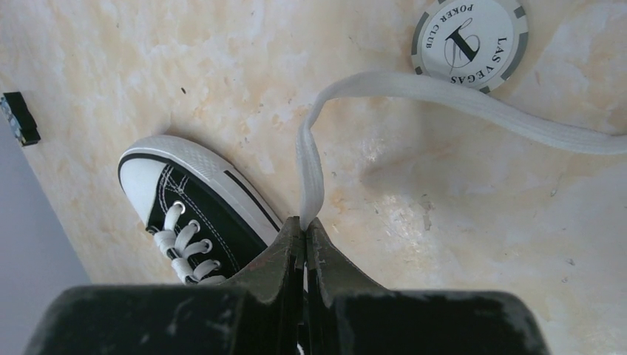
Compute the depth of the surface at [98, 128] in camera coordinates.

Close to 0.336 m.

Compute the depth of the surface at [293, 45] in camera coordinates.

Close to 0.164 m.

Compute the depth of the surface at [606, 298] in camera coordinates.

Close to 0.120 m.

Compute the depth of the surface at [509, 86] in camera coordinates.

Close to 0.116 m.

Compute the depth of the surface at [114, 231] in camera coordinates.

Close to 0.406 m.

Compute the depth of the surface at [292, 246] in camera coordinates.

Close to 0.103 m.

